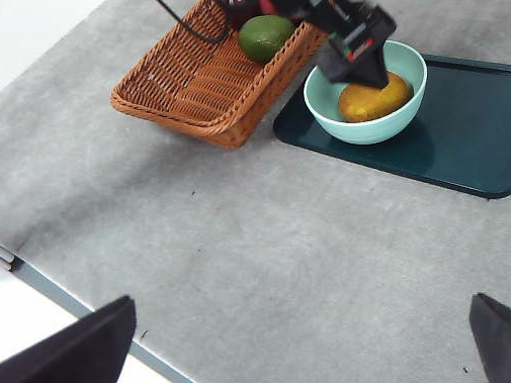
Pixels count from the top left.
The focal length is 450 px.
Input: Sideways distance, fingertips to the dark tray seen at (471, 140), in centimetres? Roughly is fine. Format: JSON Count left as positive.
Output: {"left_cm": -16}
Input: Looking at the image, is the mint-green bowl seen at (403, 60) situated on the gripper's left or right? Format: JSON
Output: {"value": "right"}
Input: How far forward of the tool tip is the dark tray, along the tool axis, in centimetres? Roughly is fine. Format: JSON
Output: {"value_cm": 32}
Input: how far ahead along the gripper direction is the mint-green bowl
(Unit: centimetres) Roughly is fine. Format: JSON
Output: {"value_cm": 38}
